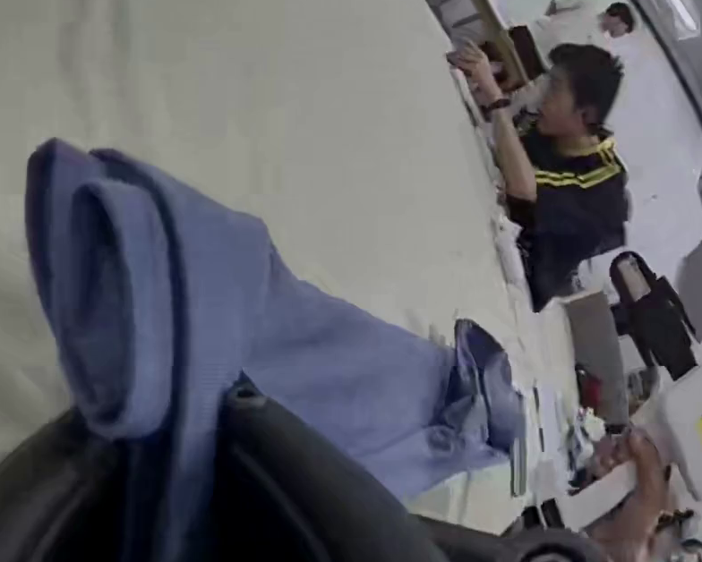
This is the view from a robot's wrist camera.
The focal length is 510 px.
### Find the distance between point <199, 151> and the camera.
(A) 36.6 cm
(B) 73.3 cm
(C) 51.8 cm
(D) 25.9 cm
(D) 25.9 cm

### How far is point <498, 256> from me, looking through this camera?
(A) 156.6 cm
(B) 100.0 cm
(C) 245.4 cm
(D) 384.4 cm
(B) 100.0 cm

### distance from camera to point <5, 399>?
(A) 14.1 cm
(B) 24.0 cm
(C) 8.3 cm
(A) 14.1 cm

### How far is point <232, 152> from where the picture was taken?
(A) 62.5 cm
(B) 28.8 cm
(B) 28.8 cm

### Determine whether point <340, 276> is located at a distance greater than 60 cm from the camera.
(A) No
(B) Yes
(A) No

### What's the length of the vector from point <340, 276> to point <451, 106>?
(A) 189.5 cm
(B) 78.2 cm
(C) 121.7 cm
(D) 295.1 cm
(B) 78.2 cm

